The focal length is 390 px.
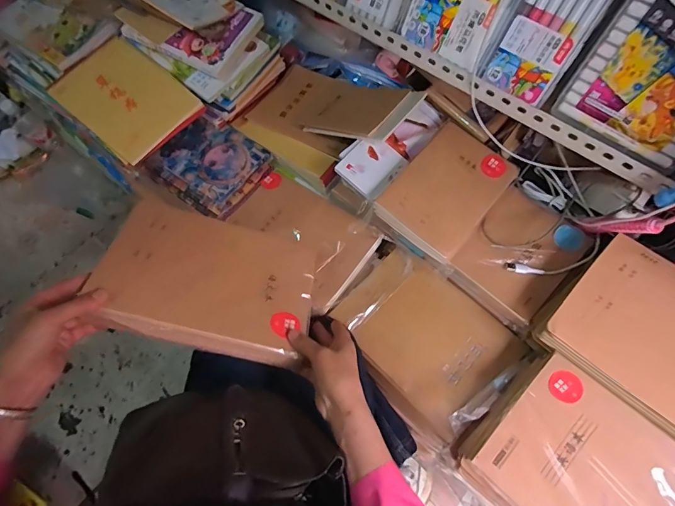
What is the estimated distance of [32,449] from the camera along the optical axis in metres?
0.838

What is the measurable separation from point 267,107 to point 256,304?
1.608ft

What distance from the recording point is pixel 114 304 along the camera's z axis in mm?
429

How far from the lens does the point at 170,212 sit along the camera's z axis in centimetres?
54.3

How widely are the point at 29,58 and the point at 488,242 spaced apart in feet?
3.389

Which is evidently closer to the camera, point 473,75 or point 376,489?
point 376,489

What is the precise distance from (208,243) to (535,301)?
488 millimetres

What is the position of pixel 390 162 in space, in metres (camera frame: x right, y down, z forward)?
(0.090, -0.155, 0.663)

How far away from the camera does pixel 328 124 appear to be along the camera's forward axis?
0.762m

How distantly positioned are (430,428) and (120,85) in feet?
2.739

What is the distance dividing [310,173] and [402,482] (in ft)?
1.805

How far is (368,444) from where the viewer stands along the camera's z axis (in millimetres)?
386

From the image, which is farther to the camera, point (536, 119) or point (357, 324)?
point (357, 324)

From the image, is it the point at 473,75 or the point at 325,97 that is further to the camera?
the point at 325,97

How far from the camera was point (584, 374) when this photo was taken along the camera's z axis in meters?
0.497

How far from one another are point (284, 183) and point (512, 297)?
445 millimetres

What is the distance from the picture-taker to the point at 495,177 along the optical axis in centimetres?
62.7

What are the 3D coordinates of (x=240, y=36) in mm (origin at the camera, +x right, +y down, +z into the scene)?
(-191, -425, 757)

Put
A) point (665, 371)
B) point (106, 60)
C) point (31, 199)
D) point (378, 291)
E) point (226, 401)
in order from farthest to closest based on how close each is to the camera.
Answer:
point (31, 199)
point (106, 60)
point (378, 291)
point (665, 371)
point (226, 401)

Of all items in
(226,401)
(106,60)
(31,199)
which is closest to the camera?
(226,401)

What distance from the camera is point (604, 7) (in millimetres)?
451

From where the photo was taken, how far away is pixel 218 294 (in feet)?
1.640

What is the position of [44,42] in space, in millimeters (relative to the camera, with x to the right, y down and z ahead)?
(-607, -436, 798)
